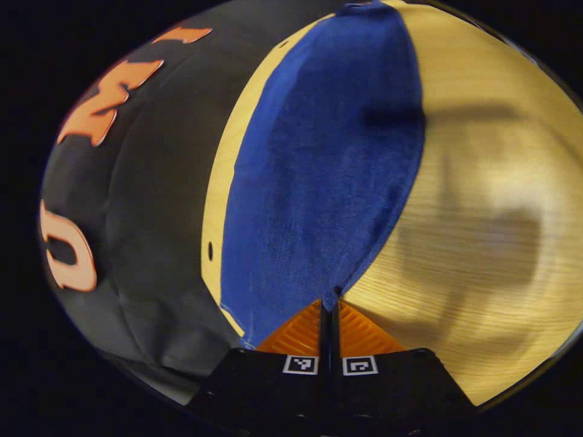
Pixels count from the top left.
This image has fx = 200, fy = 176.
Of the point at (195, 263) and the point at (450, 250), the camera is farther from the point at (195, 263).
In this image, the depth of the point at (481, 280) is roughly 0.060 m.
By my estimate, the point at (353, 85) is 0.128 m from the camera.
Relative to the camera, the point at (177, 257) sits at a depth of 0.623 m.
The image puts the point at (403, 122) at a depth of 0.099 m.
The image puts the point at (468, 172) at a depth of 0.069 m.
